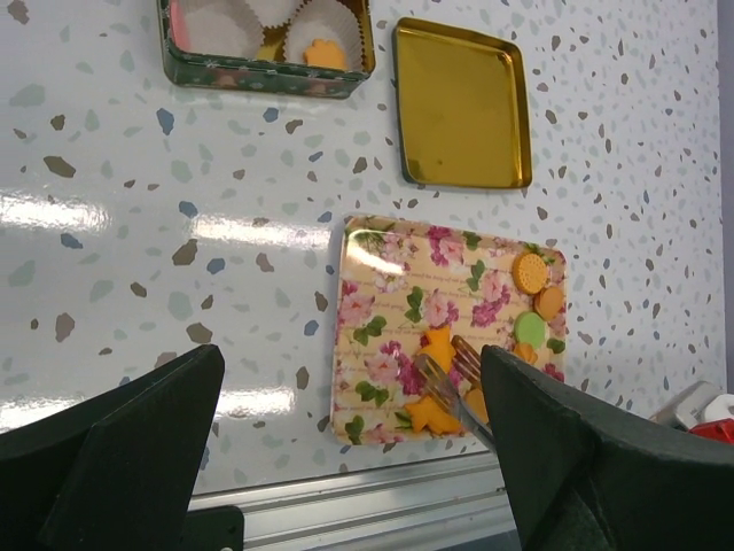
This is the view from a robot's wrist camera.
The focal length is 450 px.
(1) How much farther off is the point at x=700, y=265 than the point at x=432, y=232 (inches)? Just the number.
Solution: 9.6
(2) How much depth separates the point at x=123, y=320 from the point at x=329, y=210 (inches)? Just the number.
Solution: 3.2
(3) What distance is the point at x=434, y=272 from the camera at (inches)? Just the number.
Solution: 18.5
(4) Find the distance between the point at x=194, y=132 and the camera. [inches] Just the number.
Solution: 14.7
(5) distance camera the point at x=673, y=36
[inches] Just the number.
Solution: 27.7
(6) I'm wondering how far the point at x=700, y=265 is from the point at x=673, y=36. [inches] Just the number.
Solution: 14.5
